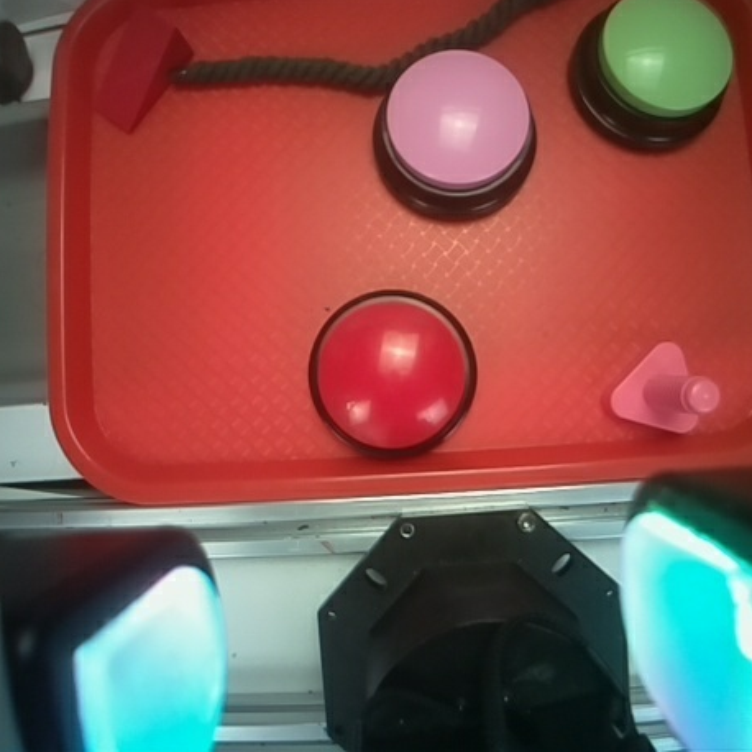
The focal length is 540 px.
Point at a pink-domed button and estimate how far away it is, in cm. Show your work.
Location: (455, 127)
Edge pixels: (381, 119), (531, 119)
Apparent size = 531 - 381 = 150 px
Real size ≈ 7.3 cm
Depth = focal length · real size / apparent size = 540 · 7.3 / 150 = 26.3 cm
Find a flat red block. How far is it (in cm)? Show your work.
Location: (137, 74)
Edge pixels: (100, 113), (169, 25)
Apparent size = √((169 - 100)² + (113 - 25)²) = 112 px
Real size ≈ 6.2 cm
Depth = focal length · real size / apparent size = 540 · 6.2 / 112 = 29.9 cm
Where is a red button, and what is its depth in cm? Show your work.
Location: (393, 371)
Edge pixels: (334, 315), (451, 431)
Apparent size = √((451 - 334)² + (431 - 315)²) = 165 px
Real size ≈ 8.0 cm
Depth = focal length · real size / apparent size = 540 · 8.0 / 165 = 26.2 cm
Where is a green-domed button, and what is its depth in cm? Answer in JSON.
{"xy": [659, 58], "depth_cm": 26.6}
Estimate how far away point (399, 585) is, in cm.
26.5
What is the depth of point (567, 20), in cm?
29.9
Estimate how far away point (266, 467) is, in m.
0.286
